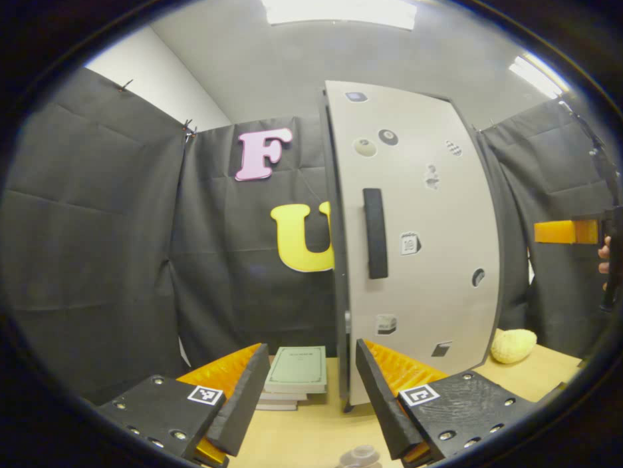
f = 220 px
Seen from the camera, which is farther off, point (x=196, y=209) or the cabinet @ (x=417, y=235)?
point (x=196, y=209)
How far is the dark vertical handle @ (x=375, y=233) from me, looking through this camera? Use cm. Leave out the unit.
34.9
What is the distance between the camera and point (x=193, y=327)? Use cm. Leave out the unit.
84.9
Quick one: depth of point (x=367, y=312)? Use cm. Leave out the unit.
34.2
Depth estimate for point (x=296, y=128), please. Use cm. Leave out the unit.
107.1
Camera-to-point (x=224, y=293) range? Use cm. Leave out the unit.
88.1
